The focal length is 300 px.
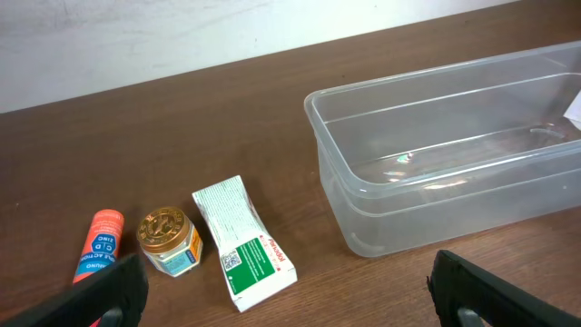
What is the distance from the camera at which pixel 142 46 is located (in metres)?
0.519

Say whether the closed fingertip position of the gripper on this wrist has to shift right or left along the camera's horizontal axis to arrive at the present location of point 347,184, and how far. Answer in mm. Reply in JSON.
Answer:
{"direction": "right", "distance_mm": 36}

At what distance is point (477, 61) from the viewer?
0.287 meters

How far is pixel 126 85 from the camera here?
0.550 m

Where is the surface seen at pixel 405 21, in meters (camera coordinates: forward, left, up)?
(0.663, -0.256, 0.324)

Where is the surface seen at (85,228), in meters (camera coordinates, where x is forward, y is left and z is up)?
(0.303, 0.214, -0.067)

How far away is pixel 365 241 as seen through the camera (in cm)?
23.7

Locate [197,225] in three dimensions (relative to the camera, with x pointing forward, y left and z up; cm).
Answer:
(29.3, 9.4, -6.1)

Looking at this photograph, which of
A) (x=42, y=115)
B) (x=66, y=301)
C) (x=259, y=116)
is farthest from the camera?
(x=42, y=115)

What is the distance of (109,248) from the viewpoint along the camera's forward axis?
0.255 m

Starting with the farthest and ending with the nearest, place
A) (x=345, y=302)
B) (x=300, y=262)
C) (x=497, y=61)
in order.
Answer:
(x=497, y=61) > (x=300, y=262) > (x=345, y=302)

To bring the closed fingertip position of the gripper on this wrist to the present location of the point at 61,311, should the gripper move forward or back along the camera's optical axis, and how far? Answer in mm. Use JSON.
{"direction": "back", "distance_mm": 34}

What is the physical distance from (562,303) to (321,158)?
0.699 feet

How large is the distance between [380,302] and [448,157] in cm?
19.4

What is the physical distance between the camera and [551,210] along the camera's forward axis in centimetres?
26.6

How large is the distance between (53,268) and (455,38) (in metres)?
0.720

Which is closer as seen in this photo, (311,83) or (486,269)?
(486,269)

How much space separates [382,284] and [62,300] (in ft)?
0.721

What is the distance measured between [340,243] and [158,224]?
0.156m

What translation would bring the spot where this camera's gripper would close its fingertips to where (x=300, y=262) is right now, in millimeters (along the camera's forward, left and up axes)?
(160, -8, -52)

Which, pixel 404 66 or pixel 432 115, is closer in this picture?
pixel 432 115

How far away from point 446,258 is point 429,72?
0.241 metres

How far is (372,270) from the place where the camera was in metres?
0.244

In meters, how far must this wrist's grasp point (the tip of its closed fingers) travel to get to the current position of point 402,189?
0.115

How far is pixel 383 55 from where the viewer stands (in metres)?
0.551

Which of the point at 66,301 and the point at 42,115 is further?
the point at 42,115

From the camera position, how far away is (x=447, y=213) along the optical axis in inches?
8.72
